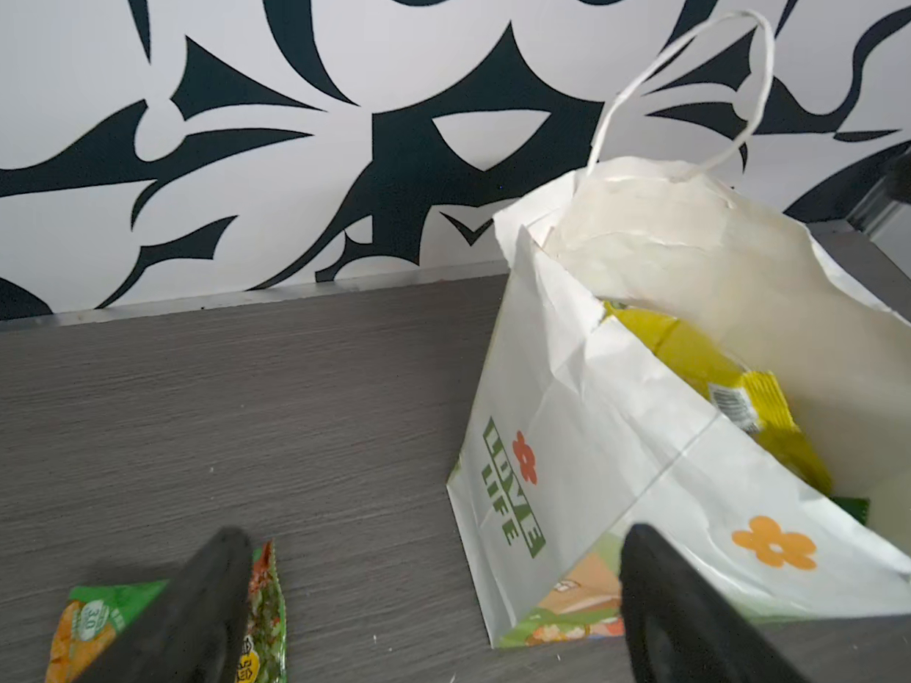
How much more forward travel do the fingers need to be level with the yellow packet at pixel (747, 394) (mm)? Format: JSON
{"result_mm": 142}
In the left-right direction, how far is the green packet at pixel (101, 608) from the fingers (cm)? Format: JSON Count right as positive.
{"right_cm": -20.9}
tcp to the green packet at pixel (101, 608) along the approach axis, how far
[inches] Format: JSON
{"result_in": 5.3}
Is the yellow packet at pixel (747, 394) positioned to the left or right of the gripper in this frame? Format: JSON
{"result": "right"}
